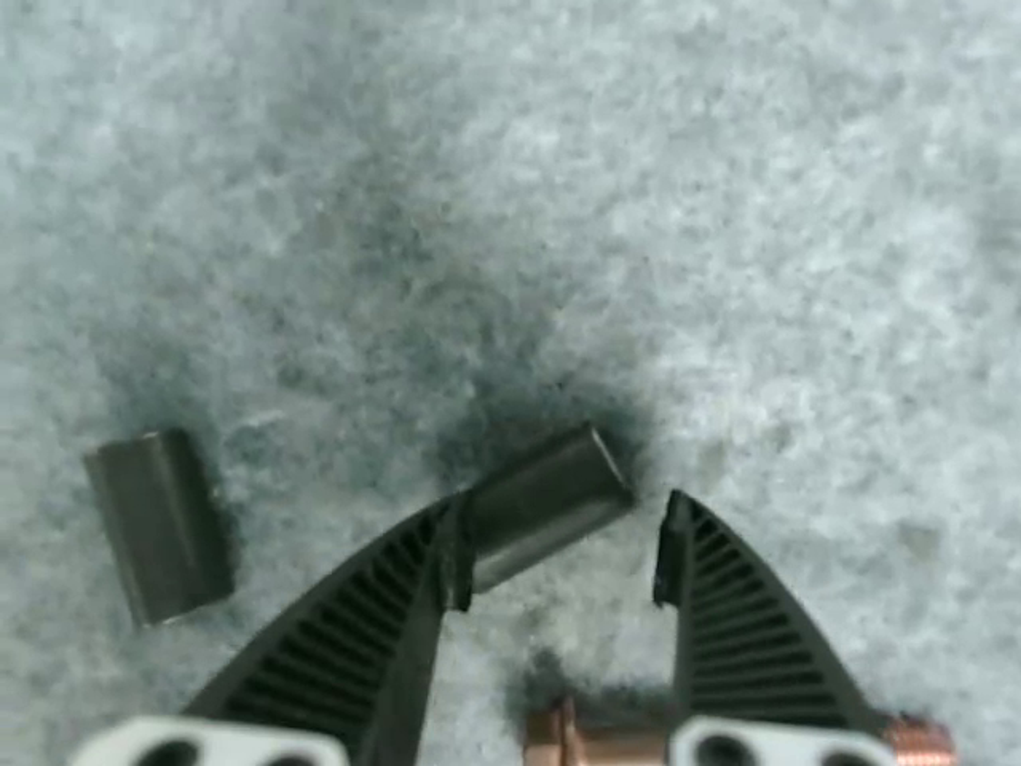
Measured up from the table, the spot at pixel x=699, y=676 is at 4.4cm.
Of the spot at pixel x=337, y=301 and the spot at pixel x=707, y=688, the spot at pixel x=707, y=688 is higher.
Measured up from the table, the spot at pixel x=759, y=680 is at 4.6cm.
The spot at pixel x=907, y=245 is 0.0cm above the table.
